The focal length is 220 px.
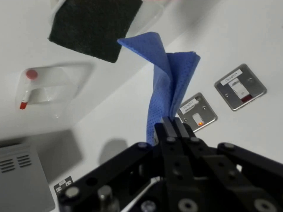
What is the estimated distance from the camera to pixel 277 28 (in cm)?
50.4

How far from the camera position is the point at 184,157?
0.10m

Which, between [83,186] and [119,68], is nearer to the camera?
[83,186]

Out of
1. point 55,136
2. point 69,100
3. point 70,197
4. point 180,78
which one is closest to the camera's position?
point 70,197

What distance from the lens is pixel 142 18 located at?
442 millimetres

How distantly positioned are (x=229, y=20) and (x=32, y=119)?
0.58 m

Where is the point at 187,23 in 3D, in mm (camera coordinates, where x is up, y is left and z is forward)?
(209, -115, 546)

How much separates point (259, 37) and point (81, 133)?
2.056 feet

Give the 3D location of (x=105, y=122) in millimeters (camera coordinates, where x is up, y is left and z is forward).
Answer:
(-57, 122, 737)

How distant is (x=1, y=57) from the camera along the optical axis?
0.35 metres

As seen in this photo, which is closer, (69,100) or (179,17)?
(179,17)

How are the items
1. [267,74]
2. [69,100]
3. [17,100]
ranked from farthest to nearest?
[69,100] > [267,74] > [17,100]

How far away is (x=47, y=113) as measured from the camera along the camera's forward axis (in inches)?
23.78

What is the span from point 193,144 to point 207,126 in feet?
1.63

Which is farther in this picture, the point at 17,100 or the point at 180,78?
the point at 17,100

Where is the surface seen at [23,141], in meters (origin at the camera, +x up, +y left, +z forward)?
(-0.114, 0.386, 0.692)

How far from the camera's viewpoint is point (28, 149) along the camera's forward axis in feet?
2.31

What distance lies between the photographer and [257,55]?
20.91 inches

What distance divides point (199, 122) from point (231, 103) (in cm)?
9.7

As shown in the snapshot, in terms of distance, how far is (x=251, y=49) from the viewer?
0.54 m

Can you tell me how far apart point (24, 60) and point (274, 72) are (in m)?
0.54

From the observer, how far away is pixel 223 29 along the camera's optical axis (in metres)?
0.56

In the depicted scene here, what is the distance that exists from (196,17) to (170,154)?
1.698ft
